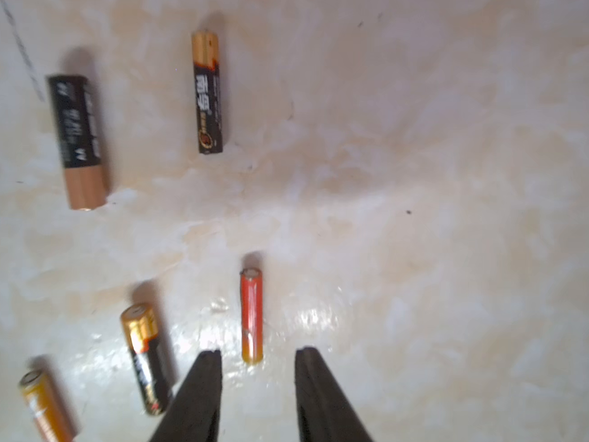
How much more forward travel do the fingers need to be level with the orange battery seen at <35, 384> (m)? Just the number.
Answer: 0.028
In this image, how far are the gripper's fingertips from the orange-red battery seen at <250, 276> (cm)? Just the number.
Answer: 4.6
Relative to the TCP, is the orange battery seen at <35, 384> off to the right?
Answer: No
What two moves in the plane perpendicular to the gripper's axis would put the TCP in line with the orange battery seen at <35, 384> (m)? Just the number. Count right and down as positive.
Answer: [-0.105, 0.048]
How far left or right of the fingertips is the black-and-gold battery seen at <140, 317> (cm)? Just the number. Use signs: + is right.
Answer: -5.2
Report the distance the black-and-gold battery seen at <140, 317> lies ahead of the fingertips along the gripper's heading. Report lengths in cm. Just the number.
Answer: 3.7
